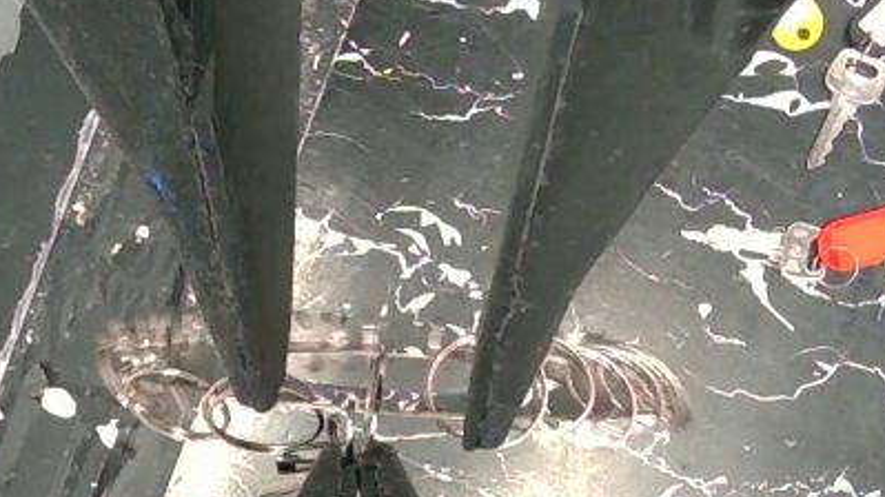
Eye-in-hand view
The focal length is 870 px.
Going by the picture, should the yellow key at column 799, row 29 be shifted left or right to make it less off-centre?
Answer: left
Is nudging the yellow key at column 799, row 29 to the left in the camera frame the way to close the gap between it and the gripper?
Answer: yes
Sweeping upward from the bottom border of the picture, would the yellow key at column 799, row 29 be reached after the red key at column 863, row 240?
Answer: yes
